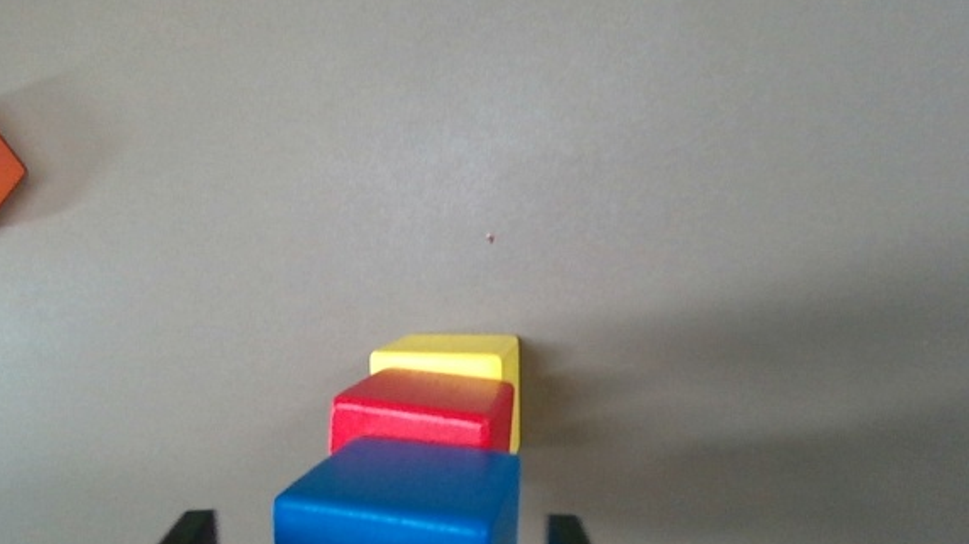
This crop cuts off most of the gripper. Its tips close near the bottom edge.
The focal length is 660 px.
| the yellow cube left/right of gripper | right |
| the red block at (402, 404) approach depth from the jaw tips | 0.03 m |
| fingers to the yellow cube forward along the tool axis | 0.08 m |
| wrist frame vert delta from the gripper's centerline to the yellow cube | up 0.03 m |
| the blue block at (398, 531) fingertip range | 0.03 m |
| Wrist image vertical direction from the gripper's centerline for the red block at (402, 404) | up |
